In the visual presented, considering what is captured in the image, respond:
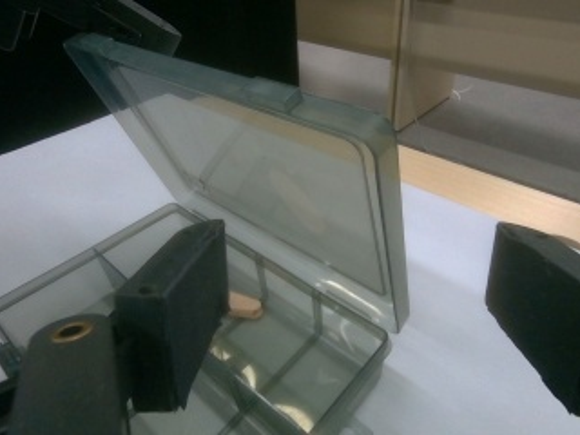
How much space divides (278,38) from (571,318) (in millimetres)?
1392

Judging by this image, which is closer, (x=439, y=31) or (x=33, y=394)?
(x=33, y=394)

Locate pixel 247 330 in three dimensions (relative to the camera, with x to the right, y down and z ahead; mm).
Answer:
(-27, 73, 257)

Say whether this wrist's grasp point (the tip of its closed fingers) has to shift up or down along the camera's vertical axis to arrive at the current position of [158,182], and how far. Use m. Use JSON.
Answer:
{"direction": "up", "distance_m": 0.042}

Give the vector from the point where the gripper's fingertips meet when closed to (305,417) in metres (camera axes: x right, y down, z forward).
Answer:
(-0.009, 0.101, 0.099)

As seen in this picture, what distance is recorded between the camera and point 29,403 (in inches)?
2.04

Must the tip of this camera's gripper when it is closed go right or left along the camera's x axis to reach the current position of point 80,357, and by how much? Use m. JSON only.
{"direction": "left", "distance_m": 0.048}

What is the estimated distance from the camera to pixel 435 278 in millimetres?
278

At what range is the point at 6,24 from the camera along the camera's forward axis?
0.191 meters

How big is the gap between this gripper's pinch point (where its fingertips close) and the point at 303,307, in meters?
0.149

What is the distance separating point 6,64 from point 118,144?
1.583 ft

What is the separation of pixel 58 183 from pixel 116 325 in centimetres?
41.1

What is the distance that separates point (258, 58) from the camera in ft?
4.204

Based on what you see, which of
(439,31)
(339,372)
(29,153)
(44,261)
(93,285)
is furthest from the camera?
(439,31)

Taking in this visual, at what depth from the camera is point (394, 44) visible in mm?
1576

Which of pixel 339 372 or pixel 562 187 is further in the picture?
pixel 562 187

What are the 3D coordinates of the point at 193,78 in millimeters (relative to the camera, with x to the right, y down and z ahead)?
(-37, -54, 157)

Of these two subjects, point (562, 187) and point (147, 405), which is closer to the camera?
point (147, 405)

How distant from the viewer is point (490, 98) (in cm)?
196.1

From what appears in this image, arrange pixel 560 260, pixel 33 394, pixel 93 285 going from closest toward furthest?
1. pixel 33 394
2. pixel 560 260
3. pixel 93 285

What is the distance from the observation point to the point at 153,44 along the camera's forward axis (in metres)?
0.219

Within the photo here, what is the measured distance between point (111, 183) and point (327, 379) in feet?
0.997

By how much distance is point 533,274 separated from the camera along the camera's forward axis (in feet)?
0.258

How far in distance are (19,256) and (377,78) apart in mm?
2257

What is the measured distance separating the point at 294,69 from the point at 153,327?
1.472 metres

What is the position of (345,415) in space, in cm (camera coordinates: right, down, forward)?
(2.5, 9.0, 17.7)

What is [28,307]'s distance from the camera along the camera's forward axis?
0.834ft
